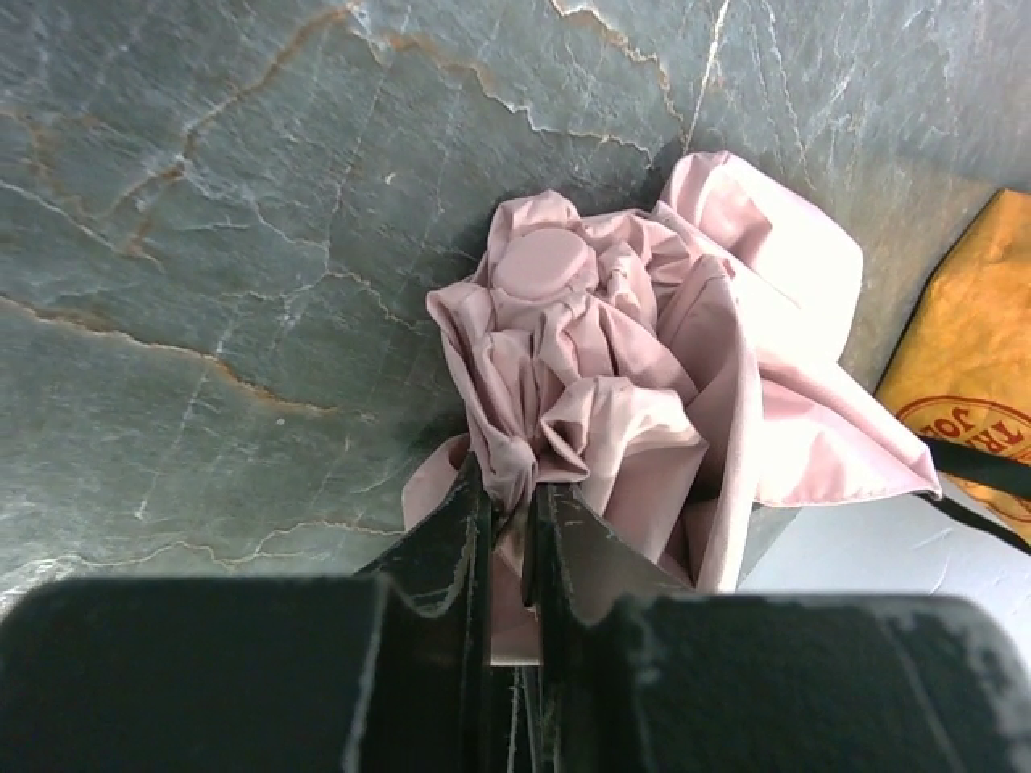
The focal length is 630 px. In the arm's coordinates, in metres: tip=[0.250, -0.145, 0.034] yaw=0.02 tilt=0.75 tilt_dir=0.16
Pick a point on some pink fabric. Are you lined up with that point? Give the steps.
Pink fabric: pixel (641, 358)
Where the gripper would land if lowered vertically: (441, 406)
Gap right in the image ≈ 0.029 m
Gap up in the image ≈ 0.023 m
Image right, in the arm's axes = (cos(yaw), sin(yaw)) = (cos(0.02), sin(0.02)) = (1.000, 0.020)
Image up, in the arm's axes = (-sin(yaw), cos(yaw)) = (-0.020, 1.000)
Move = gap right × image right + gap up × image up = 0.029 × (1.000, 0.020) + 0.023 × (-0.020, 1.000) = (0.029, 0.024) m
Goal = tip + move = (0.250, -0.145) + (0.029, 0.024) = (0.279, -0.121) m
Length of the move = √(0.029² + 0.024²) = 0.038 m
Lined up (within 0.02 m)? 0.038 ≥ 0.02, so no
